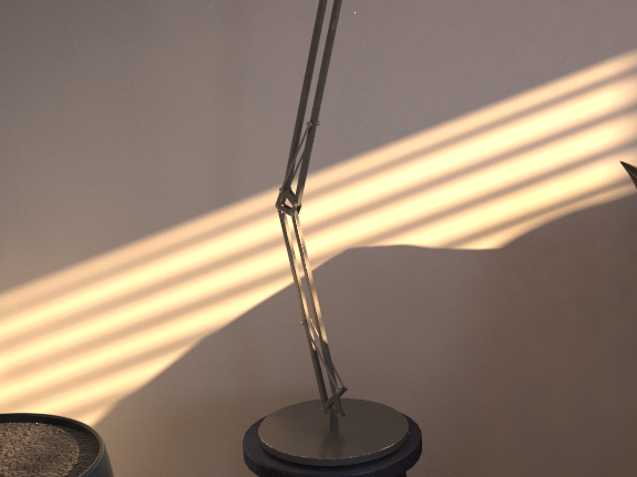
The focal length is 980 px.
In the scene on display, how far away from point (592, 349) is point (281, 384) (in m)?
0.66

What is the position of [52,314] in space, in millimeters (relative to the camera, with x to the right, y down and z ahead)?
(-572, 166, 2168)

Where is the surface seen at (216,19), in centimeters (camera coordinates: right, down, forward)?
(-20, -43, 197)

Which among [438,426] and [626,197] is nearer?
[626,197]

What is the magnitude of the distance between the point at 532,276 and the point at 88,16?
1031 millimetres

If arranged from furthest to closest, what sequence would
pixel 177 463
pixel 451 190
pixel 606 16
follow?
1. pixel 177 463
2. pixel 451 190
3. pixel 606 16

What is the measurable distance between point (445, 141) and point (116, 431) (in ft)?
3.19

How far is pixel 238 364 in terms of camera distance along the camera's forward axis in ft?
6.96

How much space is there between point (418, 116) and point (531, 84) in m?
0.23

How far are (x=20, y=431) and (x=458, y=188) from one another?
3.08 feet

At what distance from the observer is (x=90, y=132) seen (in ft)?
6.77

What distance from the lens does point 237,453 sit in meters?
2.17

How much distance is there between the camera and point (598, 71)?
1.86 meters

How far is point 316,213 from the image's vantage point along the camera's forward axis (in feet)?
6.63

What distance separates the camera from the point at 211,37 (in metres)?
1.98

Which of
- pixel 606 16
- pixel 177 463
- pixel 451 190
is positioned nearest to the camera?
pixel 606 16

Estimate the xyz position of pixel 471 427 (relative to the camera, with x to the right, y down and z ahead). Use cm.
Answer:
(33, 40, 207)

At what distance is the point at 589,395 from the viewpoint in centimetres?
201

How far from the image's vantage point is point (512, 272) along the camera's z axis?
1978 millimetres

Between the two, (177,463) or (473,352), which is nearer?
(473,352)

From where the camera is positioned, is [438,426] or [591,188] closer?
[591,188]

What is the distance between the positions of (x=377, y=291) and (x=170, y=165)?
50 centimetres

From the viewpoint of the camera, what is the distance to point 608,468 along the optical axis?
6.68 feet
